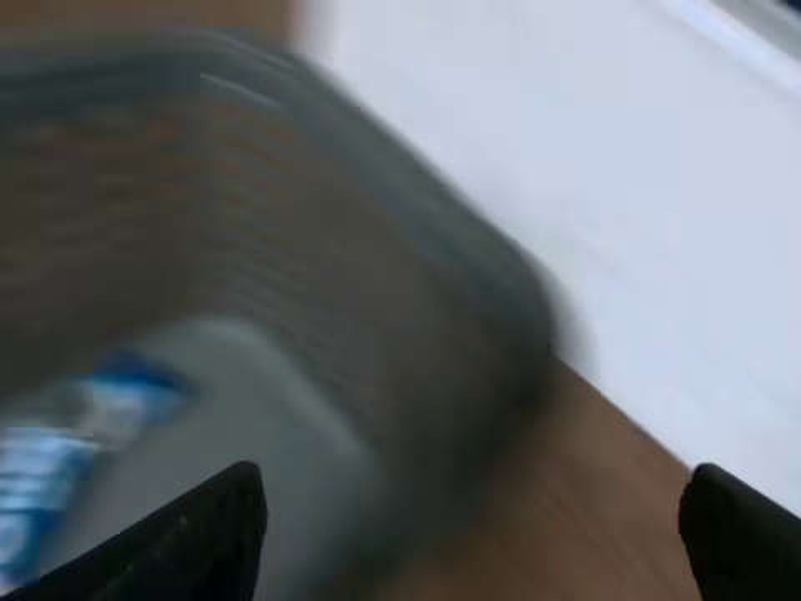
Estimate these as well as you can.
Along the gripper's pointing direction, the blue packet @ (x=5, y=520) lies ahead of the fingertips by 17 centimeters.
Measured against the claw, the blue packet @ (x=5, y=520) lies left.
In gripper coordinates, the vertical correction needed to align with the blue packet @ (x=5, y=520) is 20 centimeters down.
